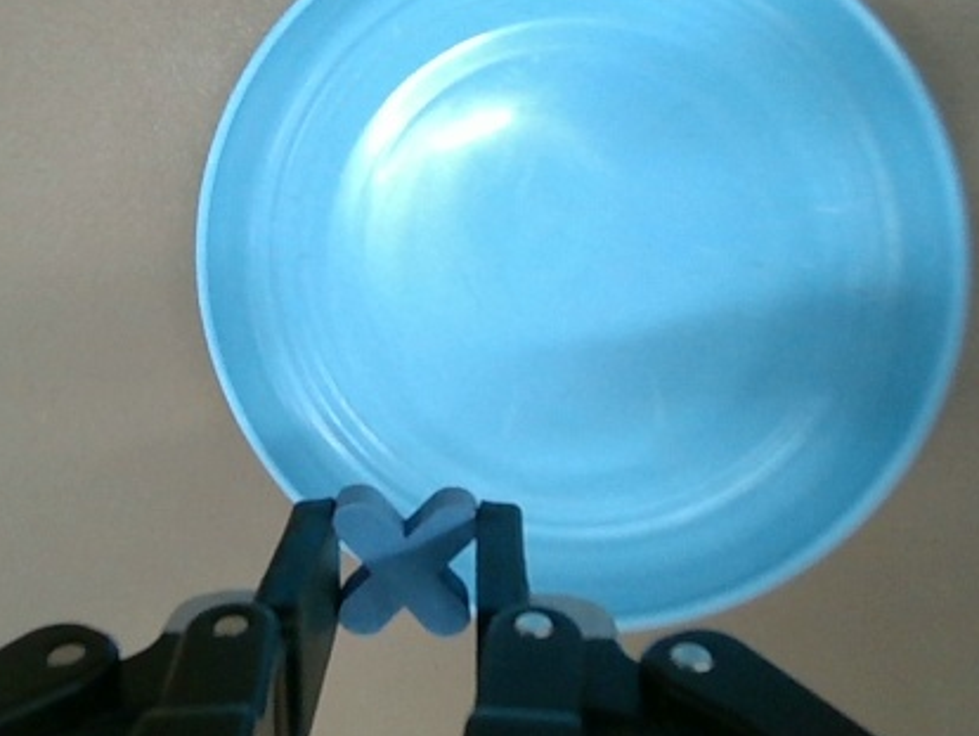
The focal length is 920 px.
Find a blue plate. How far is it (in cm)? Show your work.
Position in the image: (582, 223)
Opposite edges: (233, 97), (949, 376)
Apparent span = √((949 − 233)² + (376 − 97)²) = 768 px
Real span ≈ 19.5 cm
Depth = focal length × real span / apparent span = 920 × 19.5 / 768 = 23.4 cm
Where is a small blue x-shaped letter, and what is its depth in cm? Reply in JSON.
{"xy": [403, 571], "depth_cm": 15.0}
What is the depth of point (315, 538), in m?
0.147
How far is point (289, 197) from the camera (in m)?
0.264
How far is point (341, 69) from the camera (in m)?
0.254
